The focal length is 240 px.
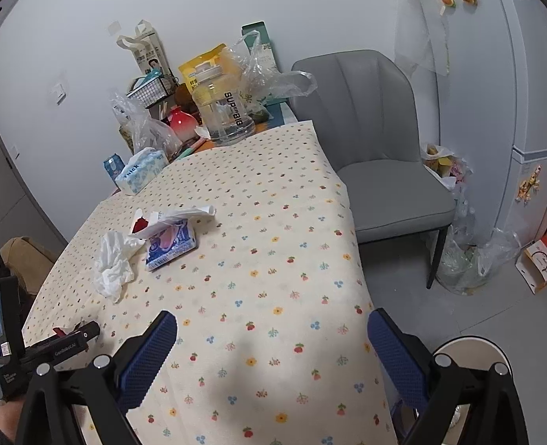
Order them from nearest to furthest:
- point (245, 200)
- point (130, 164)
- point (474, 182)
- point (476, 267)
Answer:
point (245, 200) < point (130, 164) < point (476, 267) < point (474, 182)

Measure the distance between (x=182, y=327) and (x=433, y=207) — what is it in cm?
72.9

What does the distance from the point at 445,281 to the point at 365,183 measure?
0.544 meters

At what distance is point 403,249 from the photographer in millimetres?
1055

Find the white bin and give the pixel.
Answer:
(471, 350)

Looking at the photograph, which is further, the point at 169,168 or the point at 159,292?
the point at 169,168

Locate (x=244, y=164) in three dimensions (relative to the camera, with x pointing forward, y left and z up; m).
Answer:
(0.452, 0.054, 0.111)

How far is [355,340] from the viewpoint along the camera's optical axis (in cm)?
15.3

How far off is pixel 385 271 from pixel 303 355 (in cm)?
99.1

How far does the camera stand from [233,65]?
0.541m

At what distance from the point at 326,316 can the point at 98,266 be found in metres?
0.305

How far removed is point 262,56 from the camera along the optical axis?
76.6cm

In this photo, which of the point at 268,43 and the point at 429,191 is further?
the point at 268,43

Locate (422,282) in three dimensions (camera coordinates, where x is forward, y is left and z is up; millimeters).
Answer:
(893, -659, -248)

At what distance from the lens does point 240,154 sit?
506 millimetres

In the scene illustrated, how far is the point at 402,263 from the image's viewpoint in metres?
0.999

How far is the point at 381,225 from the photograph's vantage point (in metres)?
0.643

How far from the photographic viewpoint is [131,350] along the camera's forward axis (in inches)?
2.76
